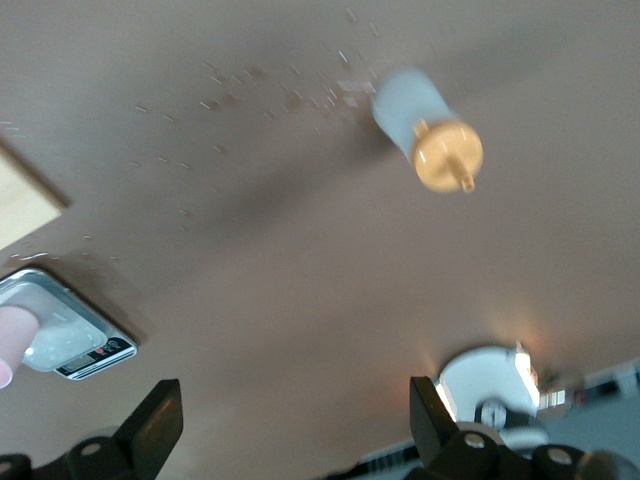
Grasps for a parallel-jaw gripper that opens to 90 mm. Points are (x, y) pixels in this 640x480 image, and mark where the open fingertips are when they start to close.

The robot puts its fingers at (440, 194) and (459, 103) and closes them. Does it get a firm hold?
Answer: Yes

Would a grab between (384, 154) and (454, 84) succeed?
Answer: No

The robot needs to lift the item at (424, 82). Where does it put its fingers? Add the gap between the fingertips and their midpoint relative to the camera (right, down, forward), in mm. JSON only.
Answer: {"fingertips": [[405, 180], [481, 118]], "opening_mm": 73, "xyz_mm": [95, -72, 307]}

